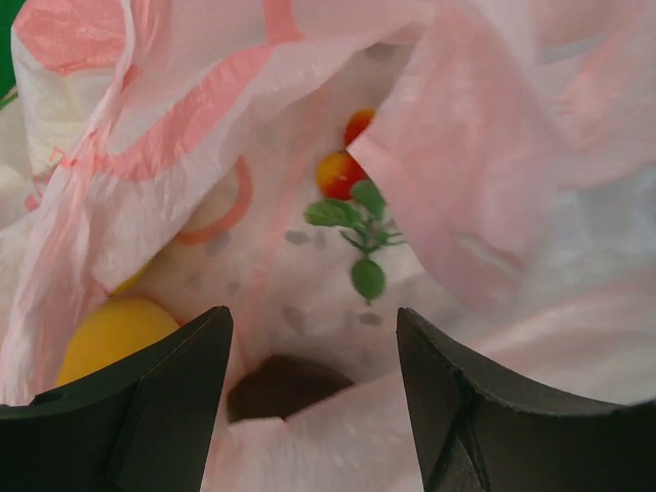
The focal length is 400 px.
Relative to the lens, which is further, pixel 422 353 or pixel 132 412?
pixel 422 353

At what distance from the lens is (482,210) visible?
0.211 meters

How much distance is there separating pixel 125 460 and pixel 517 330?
0.701 ft

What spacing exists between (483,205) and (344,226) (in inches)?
2.97

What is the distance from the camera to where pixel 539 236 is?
0.217m

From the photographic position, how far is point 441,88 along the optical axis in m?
0.191

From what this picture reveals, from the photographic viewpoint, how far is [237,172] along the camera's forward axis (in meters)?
0.228

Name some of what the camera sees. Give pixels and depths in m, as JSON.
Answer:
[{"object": "small orange-red fruit", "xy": [337, 173], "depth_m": 0.208}, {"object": "dark red fruit", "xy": [282, 385], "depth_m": 0.242}, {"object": "yellow oval fruit", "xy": [108, 334], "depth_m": 0.202}]

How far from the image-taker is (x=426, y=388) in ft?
0.340

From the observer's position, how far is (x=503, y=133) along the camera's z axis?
0.198 metres

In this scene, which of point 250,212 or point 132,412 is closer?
point 132,412

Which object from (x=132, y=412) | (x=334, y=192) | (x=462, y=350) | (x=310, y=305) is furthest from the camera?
(x=310, y=305)

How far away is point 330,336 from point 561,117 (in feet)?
0.569

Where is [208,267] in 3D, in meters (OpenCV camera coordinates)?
(-0.076, 0.011, 0.242)

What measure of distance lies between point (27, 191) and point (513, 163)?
274 mm

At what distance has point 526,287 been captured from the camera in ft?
0.752

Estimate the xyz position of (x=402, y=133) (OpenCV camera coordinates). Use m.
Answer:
(0.034, -0.058, 0.200)

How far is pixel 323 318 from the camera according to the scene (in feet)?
0.810
